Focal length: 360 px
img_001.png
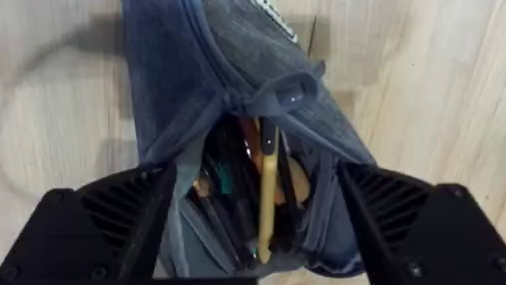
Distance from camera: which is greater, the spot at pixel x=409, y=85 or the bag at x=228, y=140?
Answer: That would be the spot at pixel x=409, y=85.
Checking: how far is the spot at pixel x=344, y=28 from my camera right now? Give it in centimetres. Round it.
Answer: About 25 centimetres from the camera.
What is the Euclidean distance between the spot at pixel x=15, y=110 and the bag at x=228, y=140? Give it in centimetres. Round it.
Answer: Around 14 centimetres, point to point.
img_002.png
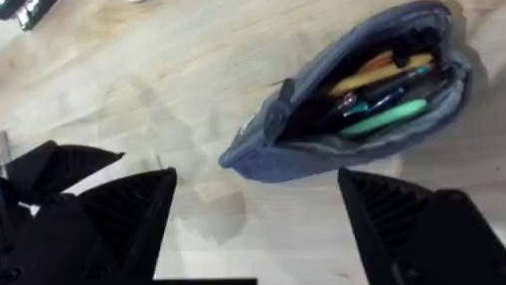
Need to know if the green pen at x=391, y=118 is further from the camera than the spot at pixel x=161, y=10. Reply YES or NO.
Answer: NO
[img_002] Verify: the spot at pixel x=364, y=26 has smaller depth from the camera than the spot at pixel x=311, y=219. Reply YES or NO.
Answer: YES
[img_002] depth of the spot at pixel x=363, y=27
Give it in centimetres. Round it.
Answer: About 26 centimetres from the camera.
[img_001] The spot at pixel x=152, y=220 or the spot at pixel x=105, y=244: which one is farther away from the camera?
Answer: The spot at pixel x=152, y=220, by depth.
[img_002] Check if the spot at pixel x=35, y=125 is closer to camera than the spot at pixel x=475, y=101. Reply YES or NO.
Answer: NO
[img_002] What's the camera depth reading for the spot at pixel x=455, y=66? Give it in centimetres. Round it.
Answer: Its depth is about 26 centimetres.
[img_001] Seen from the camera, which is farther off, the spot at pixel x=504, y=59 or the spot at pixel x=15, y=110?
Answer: The spot at pixel x=504, y=59 is further away.
